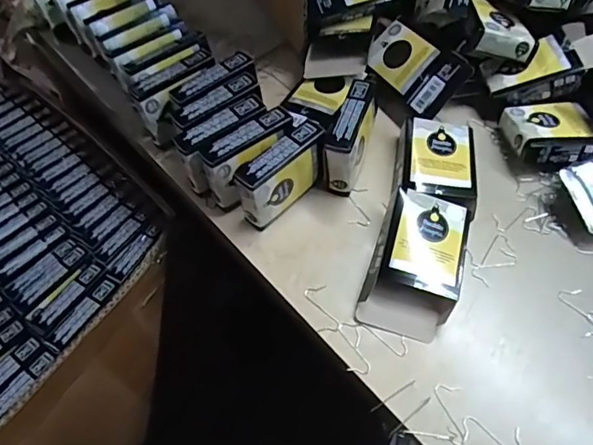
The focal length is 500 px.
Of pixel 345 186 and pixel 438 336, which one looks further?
pixel 345 186

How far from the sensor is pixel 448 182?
1.238 feet

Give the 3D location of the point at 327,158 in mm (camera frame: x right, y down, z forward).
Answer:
(23, -47, 370)

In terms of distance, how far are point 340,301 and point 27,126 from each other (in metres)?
0.412

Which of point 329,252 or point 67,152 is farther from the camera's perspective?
point 67,152

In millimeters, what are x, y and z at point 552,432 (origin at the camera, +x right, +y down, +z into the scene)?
(155, 127, 304)

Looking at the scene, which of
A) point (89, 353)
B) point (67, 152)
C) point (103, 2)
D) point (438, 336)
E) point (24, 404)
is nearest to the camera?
point (438, 336)

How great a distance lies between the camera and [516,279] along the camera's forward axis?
1.175ft

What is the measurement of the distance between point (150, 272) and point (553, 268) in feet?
1.051

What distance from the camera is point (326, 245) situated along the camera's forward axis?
0.378 m

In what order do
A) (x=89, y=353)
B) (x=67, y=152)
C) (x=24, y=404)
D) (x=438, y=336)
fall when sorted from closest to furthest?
1. (x=438, y=336)
2. (x=24, y=404)
3. (x=89, y=353)
4. (x=67, y=152)

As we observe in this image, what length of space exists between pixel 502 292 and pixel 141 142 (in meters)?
0.315

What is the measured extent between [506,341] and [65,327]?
0.335 metres

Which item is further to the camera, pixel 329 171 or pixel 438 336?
pixel 329 171

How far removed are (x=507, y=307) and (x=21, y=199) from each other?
0.447 meters

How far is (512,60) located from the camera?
1.393 ft

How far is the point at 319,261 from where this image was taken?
0.371m

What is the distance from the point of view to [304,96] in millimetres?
430

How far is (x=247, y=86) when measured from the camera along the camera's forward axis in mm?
391

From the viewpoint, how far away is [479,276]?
0.359 meters

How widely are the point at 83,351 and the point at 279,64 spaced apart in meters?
0.307

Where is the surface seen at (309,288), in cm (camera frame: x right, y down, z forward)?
(0.9, 4.7, 35.9)

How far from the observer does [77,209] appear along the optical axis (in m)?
0.475
